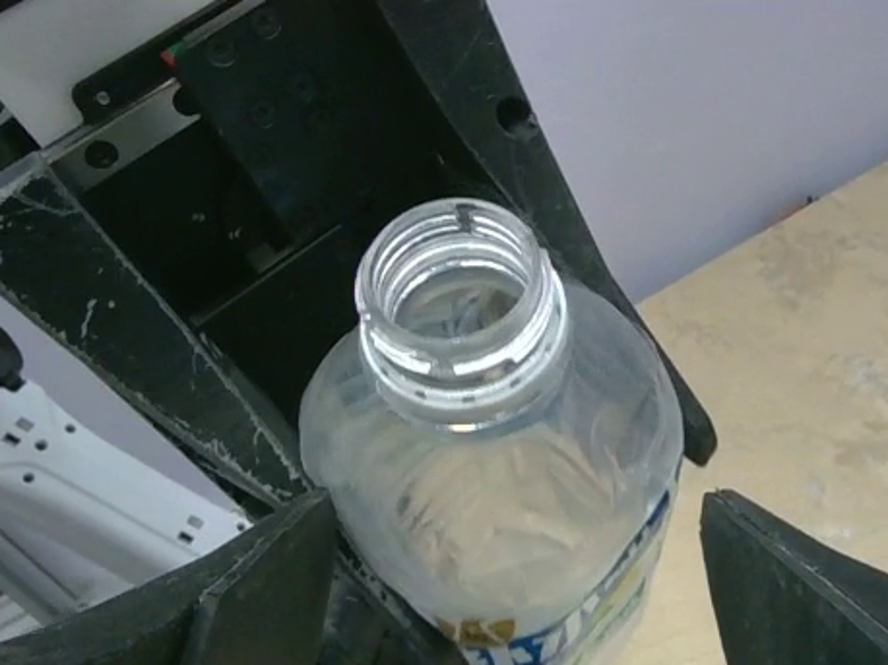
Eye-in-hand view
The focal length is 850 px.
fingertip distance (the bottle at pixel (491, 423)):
3 centimeters
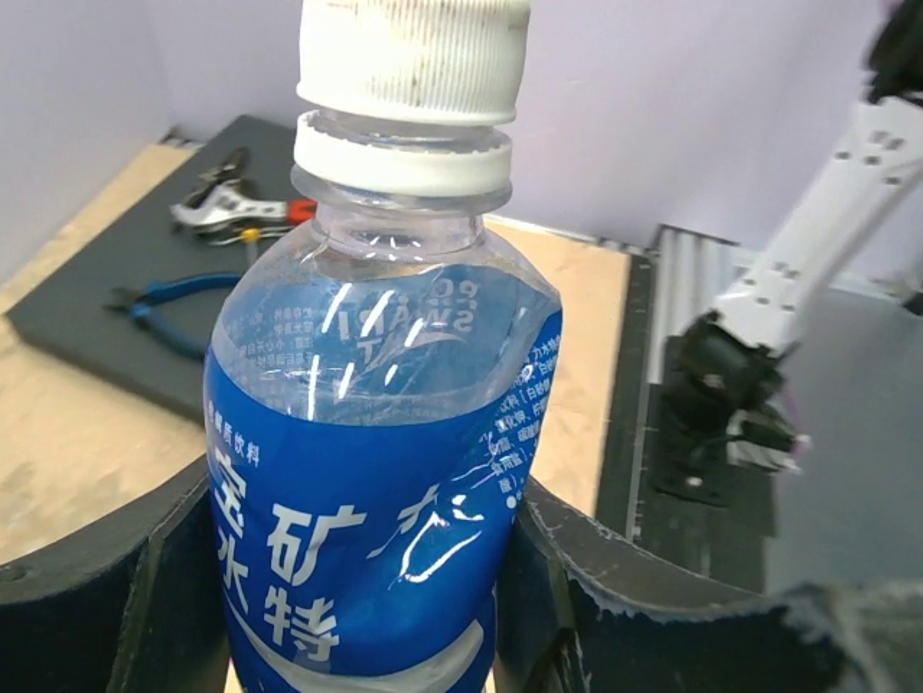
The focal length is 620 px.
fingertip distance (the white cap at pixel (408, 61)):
9 centimeters
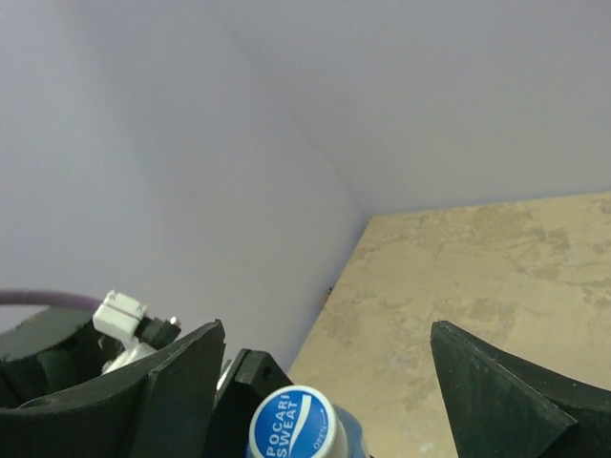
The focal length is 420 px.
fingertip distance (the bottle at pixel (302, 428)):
6 centimeters
